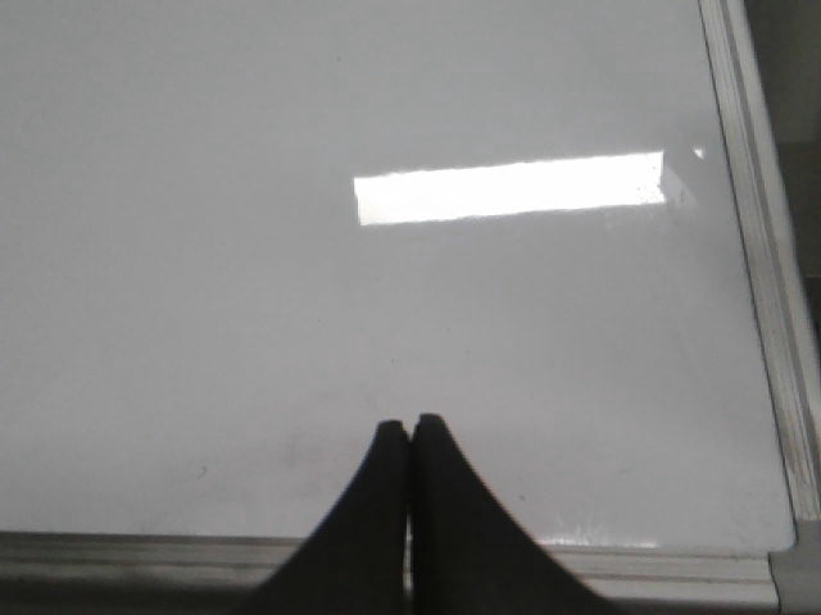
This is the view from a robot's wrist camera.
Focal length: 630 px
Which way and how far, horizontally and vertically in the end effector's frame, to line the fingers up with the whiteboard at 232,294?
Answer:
Left: 8.1 cm, down: 2.9 cm
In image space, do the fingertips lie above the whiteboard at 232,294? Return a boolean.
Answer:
False
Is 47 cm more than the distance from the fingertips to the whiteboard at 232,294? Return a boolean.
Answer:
True
